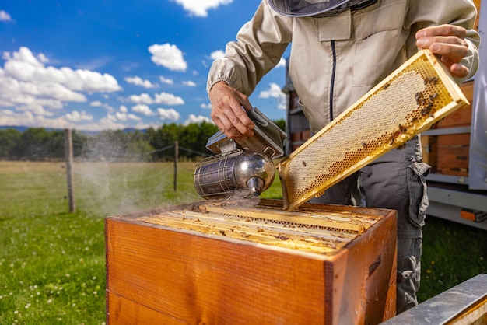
depth to the honeycomb frame at (371,127) (m):
1.2
the metal smoker canister at (234,174)–the suit zipper at (332,78) distance (m):
0.5
distance from camera to the metal smoker canister (m):
1.3
range to the suit zipper (m):
1.5
the trouser pocket at (418,192) camera depth (m):
1.5
the honeycomb frame at (371,127) to the trouser pocket at (418,192) dist (m):
0.4
